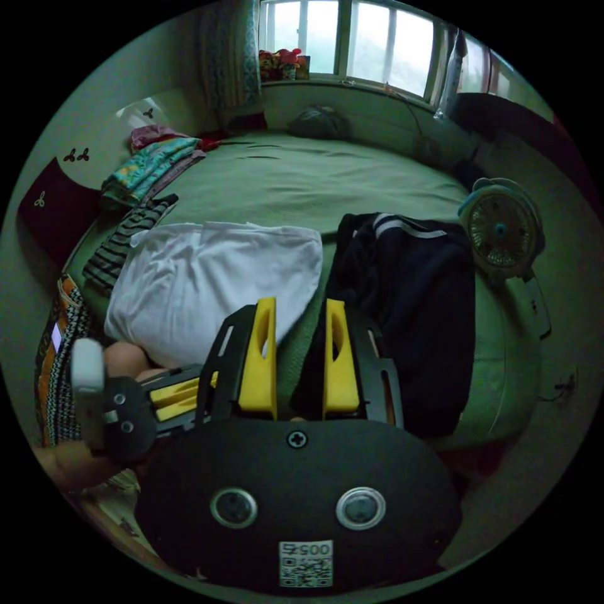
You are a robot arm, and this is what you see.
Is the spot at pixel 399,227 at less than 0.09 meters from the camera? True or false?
false
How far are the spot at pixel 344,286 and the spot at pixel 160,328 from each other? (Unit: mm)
Best guess: 380 millimeters.
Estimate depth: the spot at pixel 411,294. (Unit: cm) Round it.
19 centimeters, roughly.
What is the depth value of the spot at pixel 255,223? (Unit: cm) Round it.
Roughly 43 centimeters.
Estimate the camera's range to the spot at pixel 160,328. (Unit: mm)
308 millimeters.
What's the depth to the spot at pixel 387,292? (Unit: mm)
Around 181 millimeters.
